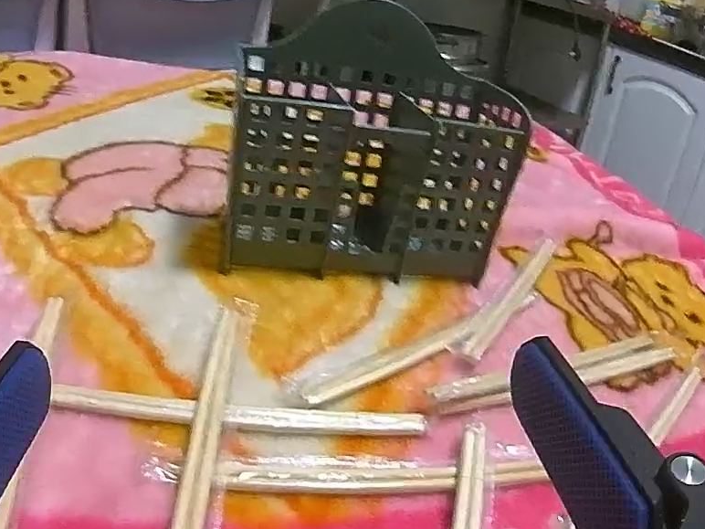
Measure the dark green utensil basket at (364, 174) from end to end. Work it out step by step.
Physical span ~ 17.7 cm
Opposite edges: (367, 276), (390, 3)
Span in the image = sqrt((390 - 367)**2 + (276 - 3)**2) = 274 px
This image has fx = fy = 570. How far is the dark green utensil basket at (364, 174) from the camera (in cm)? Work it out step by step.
Depth = focal length * physical span / span in the image = 570 * 17.7 / 274 = 36.8 cm
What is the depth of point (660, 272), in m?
0.403
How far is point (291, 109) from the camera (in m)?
0.299
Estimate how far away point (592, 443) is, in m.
0.074
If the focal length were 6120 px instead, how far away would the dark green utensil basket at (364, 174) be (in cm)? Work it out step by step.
Depth = focal length * physical span / span in the image = 6120 * 17.7 / 274 = 395.3 cm
